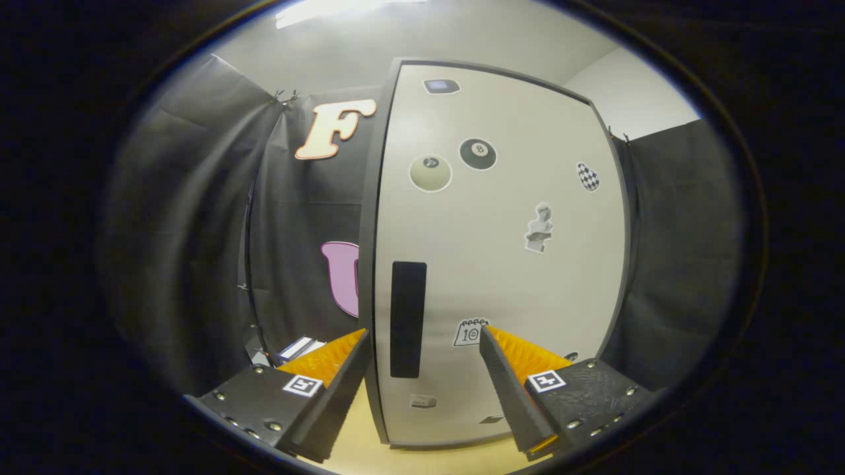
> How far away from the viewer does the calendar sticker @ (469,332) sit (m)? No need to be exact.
Approximately 0.22 m
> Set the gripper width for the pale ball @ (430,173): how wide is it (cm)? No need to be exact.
Approximately 4 cm
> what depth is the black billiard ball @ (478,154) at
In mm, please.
Approximately 224 mm
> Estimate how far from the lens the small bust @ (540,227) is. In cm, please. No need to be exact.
Approximately 23 cm
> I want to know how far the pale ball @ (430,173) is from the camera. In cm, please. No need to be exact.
Approximately 22 cm
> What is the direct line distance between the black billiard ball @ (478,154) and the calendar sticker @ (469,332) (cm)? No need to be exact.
Approximately 23 cm
